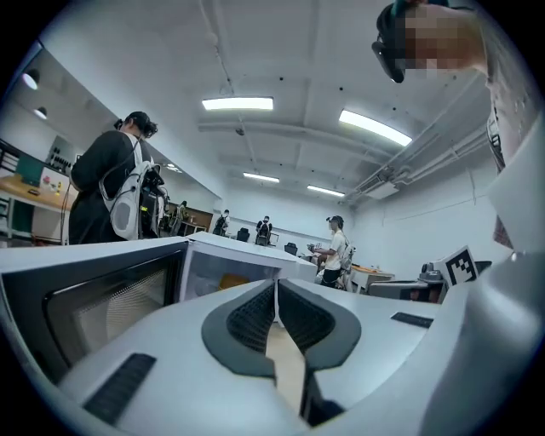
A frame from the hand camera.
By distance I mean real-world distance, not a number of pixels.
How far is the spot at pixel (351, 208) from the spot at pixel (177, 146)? 642.7 centimetres
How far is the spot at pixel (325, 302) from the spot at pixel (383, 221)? 464.3 centimetres
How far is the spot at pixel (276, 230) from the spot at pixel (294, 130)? 346.9 centimetres
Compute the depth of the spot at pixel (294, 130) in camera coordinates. 257.3 centimetres
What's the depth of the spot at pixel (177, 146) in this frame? 237.5 centimetres
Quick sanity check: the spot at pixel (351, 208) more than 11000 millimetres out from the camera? no
